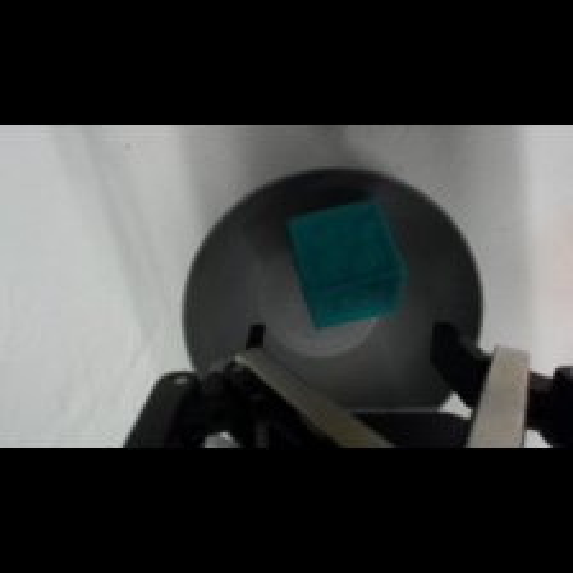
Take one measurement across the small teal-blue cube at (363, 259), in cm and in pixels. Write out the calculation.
Real span ≈ 5.4 cm
Edge pixels: (301, 275), (398, 251)
Apparent span = √((398 − 301)² + (275 − 251)²) = 100 px
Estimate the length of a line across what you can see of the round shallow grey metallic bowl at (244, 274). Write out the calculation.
Real span ≈ 16.8 cm
Edge pixels: (197, 253), (479, 318)
Apparent span = √((479 − 197)² + (318 − 253)²) = 289 px
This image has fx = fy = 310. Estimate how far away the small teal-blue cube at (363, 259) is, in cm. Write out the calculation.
Distance from the camera = focal length × real span / apparent span = 310 × 5.4 / 100 = 16.7 cm
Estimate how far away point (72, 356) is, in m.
0.250
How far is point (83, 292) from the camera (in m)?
0.240
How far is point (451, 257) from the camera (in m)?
0.181
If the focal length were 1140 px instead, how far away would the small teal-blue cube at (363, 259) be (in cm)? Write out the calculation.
Distance from the camera = focal length × real span / apparent span = 1140 × 5.4 / 100 = 61.6 cm
